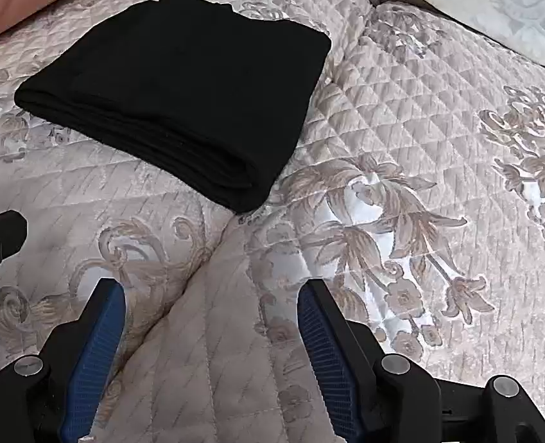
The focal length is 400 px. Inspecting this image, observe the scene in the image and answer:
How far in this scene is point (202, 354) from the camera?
183mm

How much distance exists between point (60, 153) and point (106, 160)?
38mm

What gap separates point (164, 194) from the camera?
0.243 m

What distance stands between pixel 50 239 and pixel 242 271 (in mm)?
114

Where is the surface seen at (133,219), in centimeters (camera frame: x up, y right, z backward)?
(0.0, -8.3, -22.6)

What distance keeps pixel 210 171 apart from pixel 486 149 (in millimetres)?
221

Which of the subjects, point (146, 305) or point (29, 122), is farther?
point (29, 122)

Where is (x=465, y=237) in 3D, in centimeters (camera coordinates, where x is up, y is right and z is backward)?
(-1.2, 12.1, -22.6)

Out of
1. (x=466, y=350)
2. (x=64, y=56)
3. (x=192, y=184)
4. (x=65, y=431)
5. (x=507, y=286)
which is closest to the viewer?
(x=65, y=431)

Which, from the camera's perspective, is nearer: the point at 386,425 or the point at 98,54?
the point at 386,425

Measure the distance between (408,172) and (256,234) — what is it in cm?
11.6

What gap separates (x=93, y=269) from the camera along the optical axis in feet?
0.665

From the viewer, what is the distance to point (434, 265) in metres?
0.212

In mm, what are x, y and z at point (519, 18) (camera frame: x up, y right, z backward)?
(248, 336, -392)

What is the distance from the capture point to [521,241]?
0.225 metres

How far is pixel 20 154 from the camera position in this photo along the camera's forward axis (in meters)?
0.240

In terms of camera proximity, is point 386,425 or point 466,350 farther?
point 466,350

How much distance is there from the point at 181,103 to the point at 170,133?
23 mm

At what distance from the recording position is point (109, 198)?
0.755 feet

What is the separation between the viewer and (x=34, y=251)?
0.198 metres

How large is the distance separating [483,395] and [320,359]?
0.148 feet

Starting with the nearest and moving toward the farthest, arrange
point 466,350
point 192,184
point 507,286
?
1. point 466,350
2. point 507,286
3. point 192,184

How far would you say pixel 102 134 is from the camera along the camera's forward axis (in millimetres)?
253
